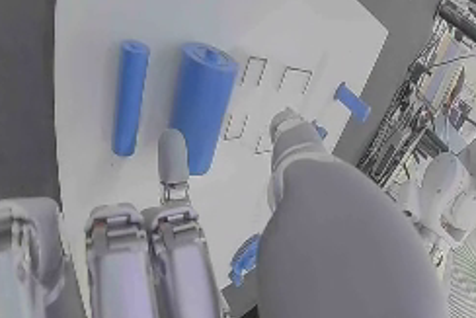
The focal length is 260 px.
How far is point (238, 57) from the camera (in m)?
0.174
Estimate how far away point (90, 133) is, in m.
0.131
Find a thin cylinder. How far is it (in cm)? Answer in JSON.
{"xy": [127, 94], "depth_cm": 12.1}
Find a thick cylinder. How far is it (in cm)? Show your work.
Pixel: (203, 108)
Edge pixels: (172, 105), (224, 113)
Span in pixels = √((224 − 172)² + (113 − 105)²) = 53 px
Physical span ≈ 2.9 cm
Distance from the camera = focal length × physical span / span in pixels = 260 × 2.9 / 53 = 14.2 cm
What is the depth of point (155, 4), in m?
0.118
